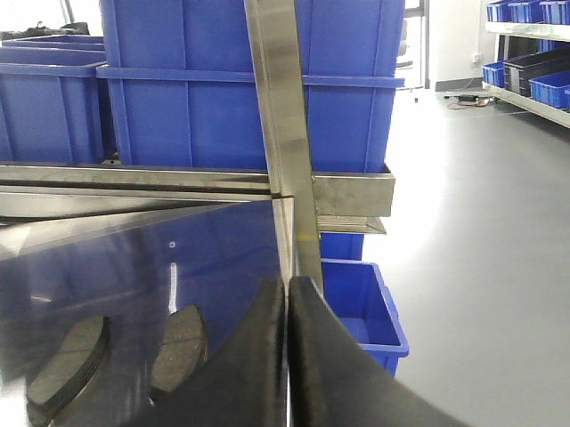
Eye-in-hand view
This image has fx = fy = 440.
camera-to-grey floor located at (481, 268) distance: 84.7 inches.
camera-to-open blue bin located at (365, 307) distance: 53.8 inches.
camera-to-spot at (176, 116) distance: 28.2 inches.
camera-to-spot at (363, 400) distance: 2.5 inches.
